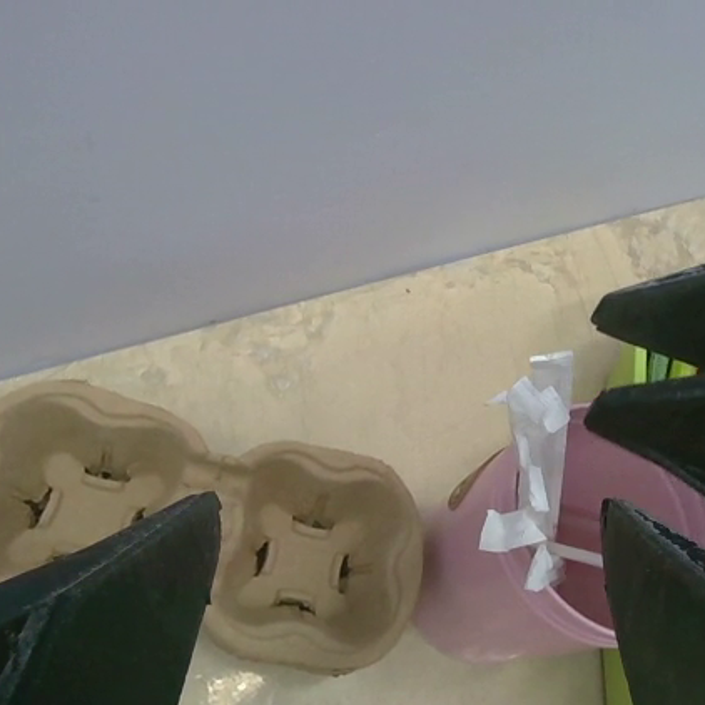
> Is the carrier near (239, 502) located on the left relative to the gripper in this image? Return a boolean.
True
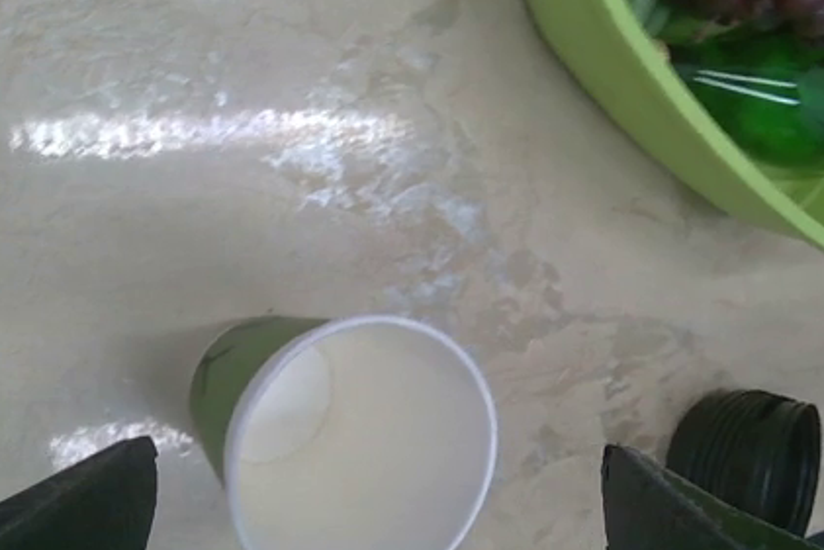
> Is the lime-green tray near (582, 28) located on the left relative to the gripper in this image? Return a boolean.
False
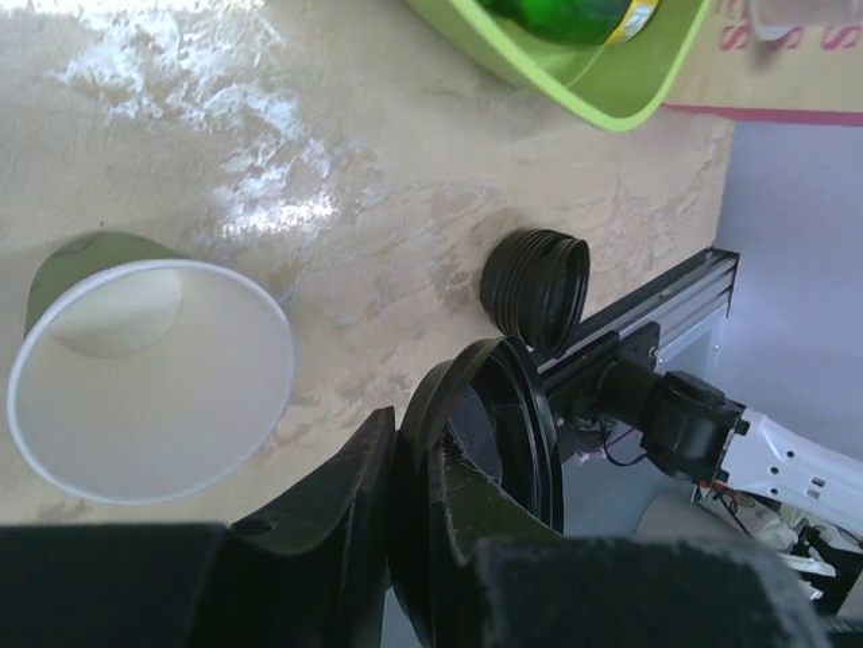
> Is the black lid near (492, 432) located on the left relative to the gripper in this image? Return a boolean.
False
